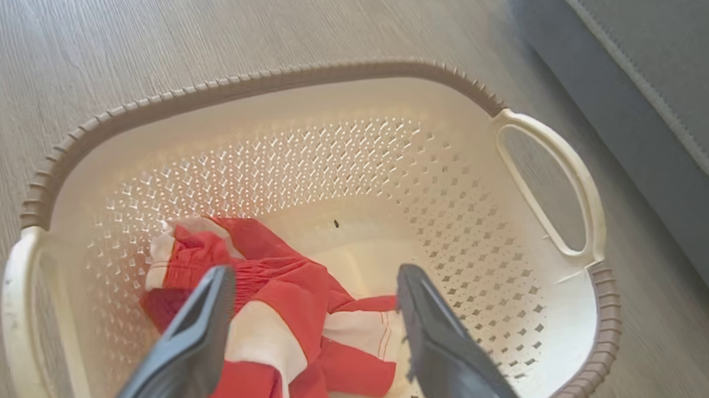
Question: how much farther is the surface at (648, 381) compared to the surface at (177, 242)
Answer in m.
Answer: 0.128 m.

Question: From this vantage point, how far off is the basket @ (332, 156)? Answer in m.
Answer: 0.327 m.

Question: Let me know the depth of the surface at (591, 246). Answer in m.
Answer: 0.248 m.

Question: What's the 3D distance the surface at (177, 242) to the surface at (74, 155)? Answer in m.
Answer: 0.097 m.

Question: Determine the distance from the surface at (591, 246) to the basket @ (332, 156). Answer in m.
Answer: 0.187 m.

